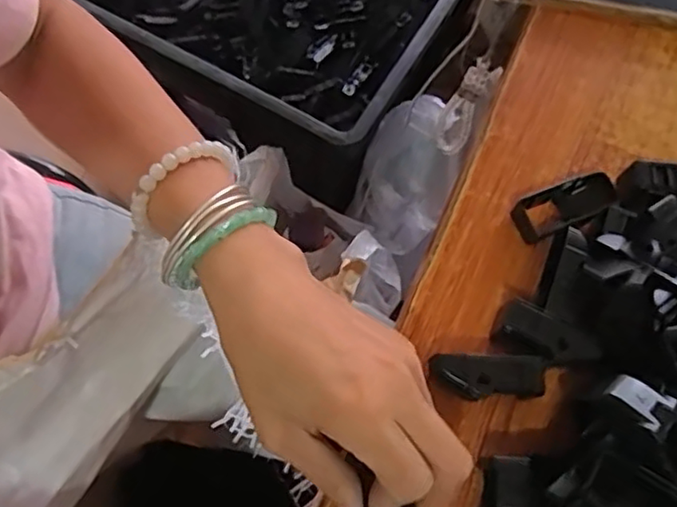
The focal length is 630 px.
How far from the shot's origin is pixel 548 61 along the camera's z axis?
384 millimetres

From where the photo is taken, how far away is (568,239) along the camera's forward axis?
0.324m

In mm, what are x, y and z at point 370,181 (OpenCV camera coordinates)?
(41, -95, 836)

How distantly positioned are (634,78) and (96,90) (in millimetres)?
306

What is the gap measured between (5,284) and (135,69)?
6.26 inches

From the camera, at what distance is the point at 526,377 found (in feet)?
0.957

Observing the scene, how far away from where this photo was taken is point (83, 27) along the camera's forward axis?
31.8 cm

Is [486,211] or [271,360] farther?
[486,211]

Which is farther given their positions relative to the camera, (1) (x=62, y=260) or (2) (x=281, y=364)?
(1) (x=62, y=260)

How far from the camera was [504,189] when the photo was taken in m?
0.351

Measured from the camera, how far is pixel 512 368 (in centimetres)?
29.3

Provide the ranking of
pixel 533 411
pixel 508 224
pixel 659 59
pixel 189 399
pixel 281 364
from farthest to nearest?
pixel 189 399
pixel 659 59
pixel 508 224
pixel 533 411
pixel 281 364

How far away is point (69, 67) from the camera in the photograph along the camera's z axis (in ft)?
0.989

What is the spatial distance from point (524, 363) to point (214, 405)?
0.259 m

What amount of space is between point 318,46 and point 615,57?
0.462 meters

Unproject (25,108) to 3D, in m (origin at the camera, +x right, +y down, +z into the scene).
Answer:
(-0.168, -0.078, 0.329)

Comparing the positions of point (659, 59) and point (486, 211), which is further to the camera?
point (659, 59)

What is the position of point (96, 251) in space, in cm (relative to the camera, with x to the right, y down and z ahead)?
(-16.7, -0.1, 42.6)

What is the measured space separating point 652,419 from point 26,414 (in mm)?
300

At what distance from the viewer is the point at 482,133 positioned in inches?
14.26

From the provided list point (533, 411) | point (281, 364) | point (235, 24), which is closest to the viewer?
point (281, 364)

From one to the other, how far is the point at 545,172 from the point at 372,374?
179mm

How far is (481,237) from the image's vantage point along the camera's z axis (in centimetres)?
33.9
